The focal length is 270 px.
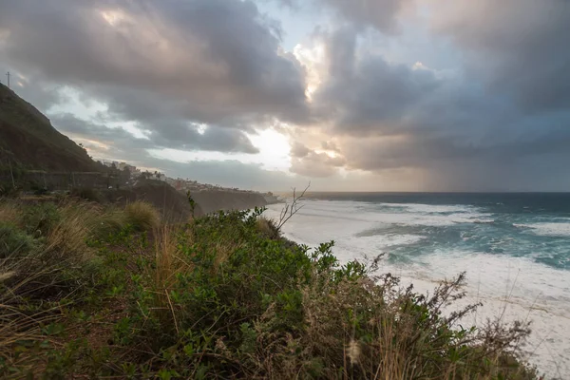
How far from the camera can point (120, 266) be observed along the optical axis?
3.67m

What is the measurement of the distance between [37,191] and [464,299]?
19.8 metres

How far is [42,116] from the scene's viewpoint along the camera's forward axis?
139ft

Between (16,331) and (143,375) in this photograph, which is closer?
(143,375)

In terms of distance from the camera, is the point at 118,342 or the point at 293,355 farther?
the point at 118,342

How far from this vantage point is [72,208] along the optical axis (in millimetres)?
7090

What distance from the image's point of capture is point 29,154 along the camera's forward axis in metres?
27.3

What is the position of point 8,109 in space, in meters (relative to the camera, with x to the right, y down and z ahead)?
(-32.66, -9.47, 31.75)

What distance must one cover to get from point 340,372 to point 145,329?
149cm

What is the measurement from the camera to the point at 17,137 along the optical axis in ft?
89.5

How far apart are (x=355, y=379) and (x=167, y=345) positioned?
1.43 meters

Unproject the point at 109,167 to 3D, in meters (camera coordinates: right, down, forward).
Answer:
(-27.16, -3.46, 41.72)

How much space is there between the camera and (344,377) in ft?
5.39

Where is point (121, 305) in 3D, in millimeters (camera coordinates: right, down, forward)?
(-1763, 1242, 2896)

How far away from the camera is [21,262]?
2.97 meters

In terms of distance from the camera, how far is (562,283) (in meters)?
11.3

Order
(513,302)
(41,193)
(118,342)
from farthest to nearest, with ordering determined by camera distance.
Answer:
(41,193), (513,302), (118,342)

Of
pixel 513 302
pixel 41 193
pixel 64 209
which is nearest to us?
pixel 64 209

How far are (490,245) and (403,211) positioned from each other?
89.5 ft

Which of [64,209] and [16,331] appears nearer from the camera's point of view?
[16,331]

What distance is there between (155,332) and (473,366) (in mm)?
2186

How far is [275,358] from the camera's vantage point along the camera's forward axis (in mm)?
1658

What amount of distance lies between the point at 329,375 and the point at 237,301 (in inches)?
42.2
